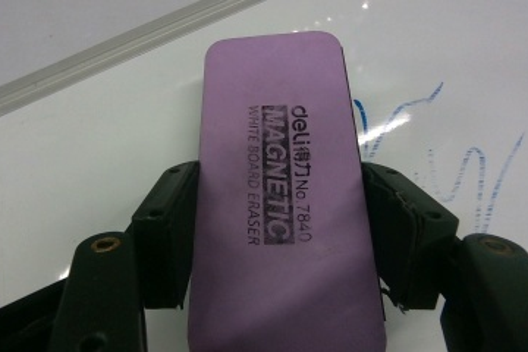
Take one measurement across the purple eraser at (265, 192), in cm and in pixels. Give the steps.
Actual size ≈ 4.5 cm
Endpoints: (198, 192), (363, 192)
Apparent size = 363 − 198 = 165 px
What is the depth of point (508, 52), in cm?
13.8
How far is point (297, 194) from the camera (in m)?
0.085
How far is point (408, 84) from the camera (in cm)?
13.7
